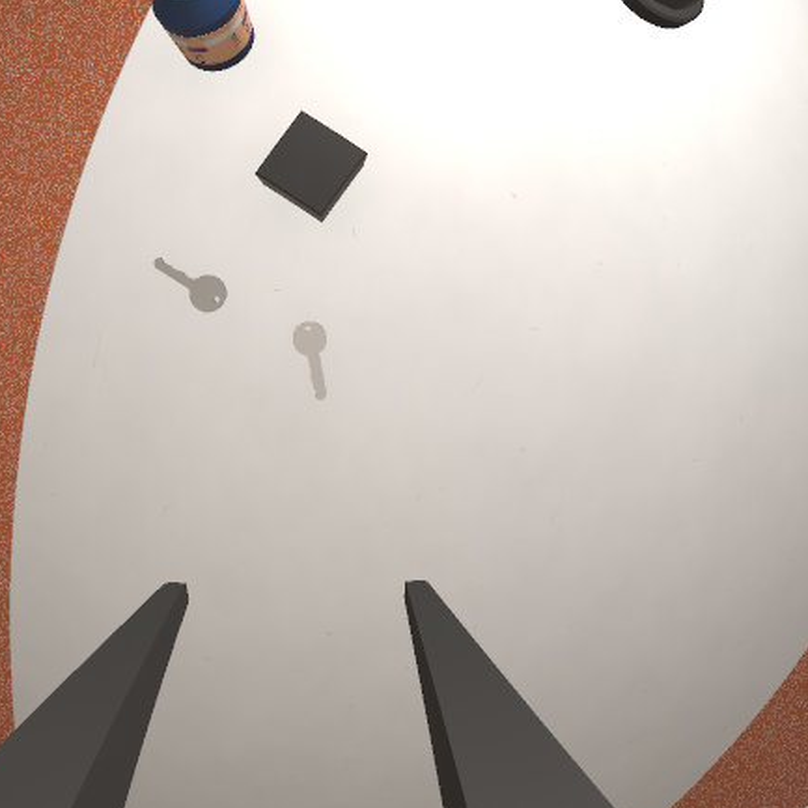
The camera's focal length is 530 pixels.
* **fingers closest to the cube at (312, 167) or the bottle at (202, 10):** cube
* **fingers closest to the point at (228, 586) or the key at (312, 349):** key at (312, 349)
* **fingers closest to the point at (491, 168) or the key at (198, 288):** key at (198, 288)
